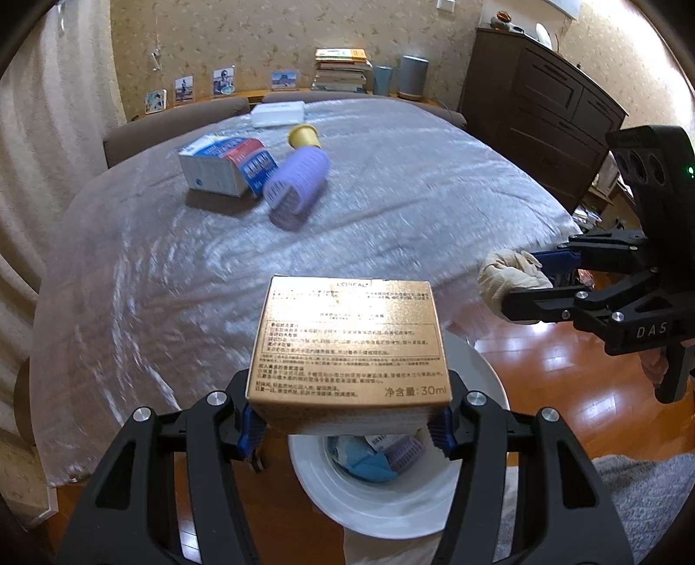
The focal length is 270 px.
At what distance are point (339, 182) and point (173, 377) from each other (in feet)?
0.71

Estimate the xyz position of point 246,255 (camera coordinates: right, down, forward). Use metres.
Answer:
(-0.073, -0.022, 0.186)

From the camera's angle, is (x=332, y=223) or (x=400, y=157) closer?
(x=332, y=223)

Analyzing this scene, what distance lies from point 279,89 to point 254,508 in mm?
1447

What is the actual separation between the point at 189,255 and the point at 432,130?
1.320 feet

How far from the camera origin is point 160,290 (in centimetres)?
16.2

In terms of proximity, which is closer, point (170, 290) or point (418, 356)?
point (418, 356)

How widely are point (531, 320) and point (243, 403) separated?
0.15 meters

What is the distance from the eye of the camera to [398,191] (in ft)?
0.81

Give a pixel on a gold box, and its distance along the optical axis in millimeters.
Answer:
(350, 343), 66 millimeters

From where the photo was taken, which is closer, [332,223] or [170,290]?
[170,290]

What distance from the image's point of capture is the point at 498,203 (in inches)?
10.17

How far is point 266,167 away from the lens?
0.718 ft

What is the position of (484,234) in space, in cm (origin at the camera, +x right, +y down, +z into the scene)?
(12.9, -4.8, 22.2)

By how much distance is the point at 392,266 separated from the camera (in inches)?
7.44

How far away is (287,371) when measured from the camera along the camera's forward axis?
0.200 feet

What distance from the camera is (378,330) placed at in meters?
0.07

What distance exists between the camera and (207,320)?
0.15 metres
